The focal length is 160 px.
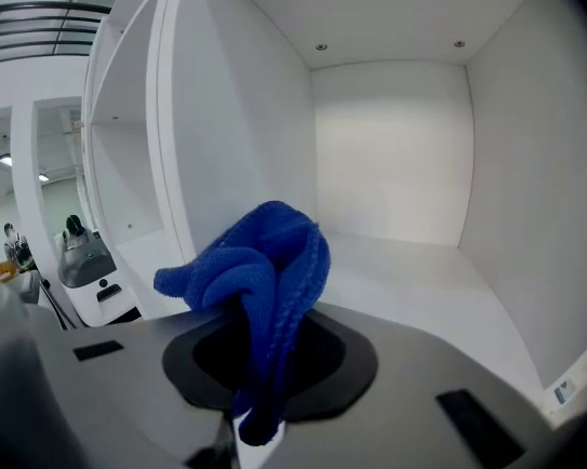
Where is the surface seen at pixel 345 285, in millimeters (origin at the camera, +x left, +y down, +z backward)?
(-66, 65, -202)

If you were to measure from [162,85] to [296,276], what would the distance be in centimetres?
11.7

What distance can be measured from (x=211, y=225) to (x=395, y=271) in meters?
0.234

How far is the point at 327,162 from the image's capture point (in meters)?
0.259

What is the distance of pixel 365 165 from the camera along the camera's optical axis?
0.784 feet

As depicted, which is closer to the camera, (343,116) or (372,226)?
(343,116)

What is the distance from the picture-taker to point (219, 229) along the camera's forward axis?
0.107 meters

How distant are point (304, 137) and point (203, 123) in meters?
0.165

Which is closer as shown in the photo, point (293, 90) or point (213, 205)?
point (213, 205)

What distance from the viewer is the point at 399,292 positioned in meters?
0.185

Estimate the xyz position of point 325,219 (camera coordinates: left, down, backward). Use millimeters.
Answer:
(-61, -27, -305)

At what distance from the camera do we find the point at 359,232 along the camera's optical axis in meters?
0.292

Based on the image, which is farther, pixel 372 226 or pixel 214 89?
pixel 372 226

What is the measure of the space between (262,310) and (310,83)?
0.302m

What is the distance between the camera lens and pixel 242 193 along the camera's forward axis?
0.109m

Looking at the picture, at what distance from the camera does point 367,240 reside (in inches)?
11.03

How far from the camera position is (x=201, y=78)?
0.056 meters

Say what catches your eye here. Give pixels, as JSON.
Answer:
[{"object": "white shelf", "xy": [427, 272]}, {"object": "bunched blue cloth", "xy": [258, 266]}]
